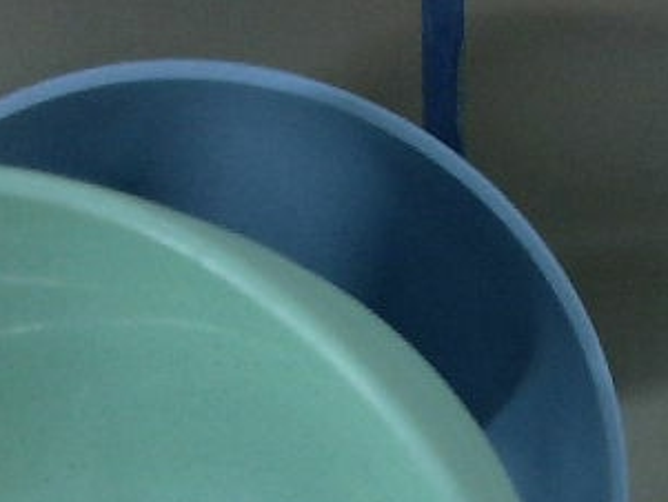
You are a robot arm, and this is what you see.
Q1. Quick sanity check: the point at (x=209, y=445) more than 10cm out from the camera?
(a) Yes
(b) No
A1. a

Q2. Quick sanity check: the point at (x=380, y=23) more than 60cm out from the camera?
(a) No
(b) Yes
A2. a

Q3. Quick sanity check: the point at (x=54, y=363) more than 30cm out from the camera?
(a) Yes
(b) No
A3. b

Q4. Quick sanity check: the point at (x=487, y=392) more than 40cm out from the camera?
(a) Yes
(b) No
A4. b

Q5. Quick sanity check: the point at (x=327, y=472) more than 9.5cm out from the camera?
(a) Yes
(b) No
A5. a

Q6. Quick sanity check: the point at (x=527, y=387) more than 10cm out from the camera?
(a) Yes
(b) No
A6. a

